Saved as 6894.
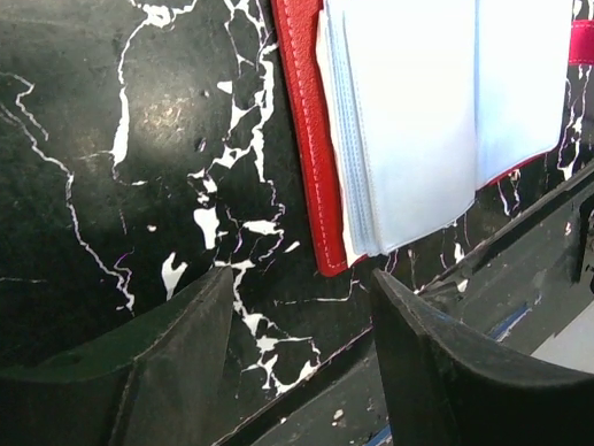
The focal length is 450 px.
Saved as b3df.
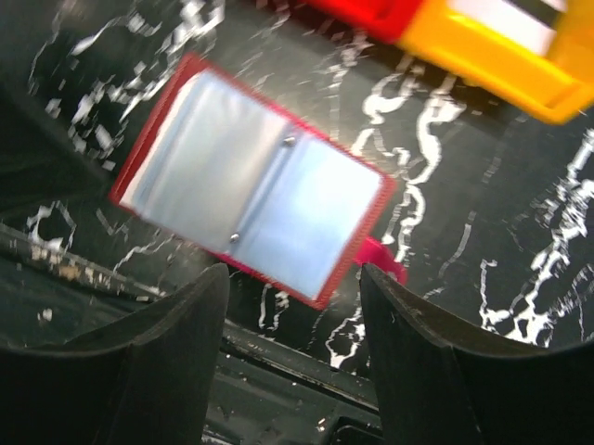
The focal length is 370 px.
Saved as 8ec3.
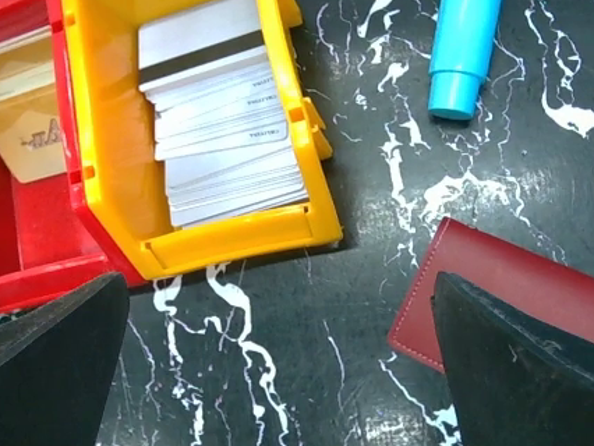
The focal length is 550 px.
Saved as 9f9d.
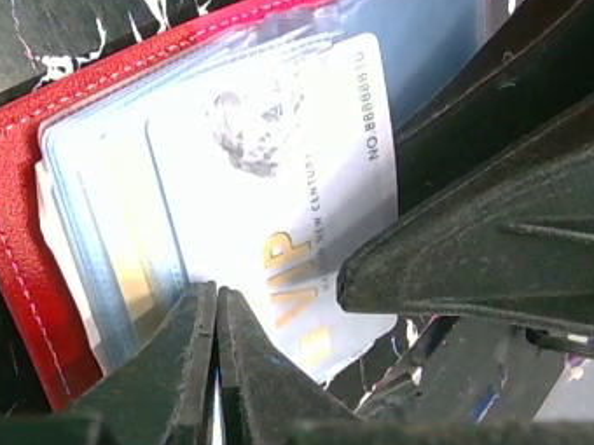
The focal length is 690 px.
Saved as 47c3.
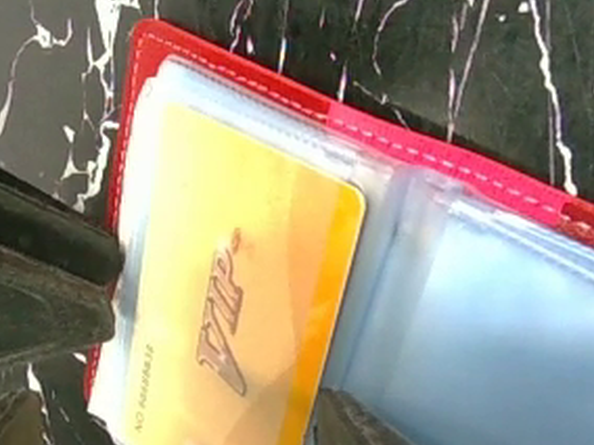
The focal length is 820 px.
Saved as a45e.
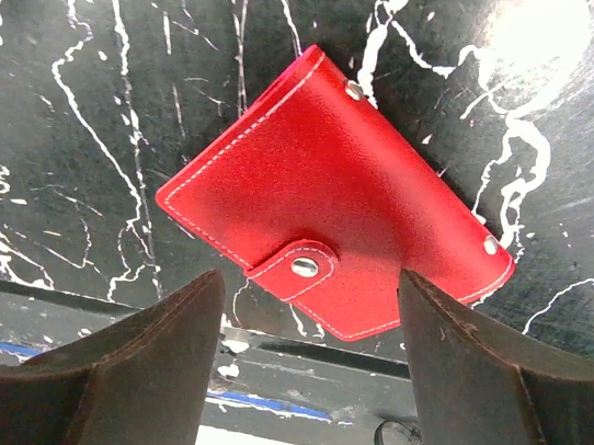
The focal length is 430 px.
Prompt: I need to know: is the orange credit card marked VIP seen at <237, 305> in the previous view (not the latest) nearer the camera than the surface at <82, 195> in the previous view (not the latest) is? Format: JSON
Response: {"answer": true}

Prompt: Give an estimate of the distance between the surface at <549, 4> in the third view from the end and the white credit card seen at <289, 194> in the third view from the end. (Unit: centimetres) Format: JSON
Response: {"answer_cm": 7.4}

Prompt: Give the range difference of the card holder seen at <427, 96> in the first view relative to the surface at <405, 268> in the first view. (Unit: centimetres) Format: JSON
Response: {"answer_cm": -4.8}

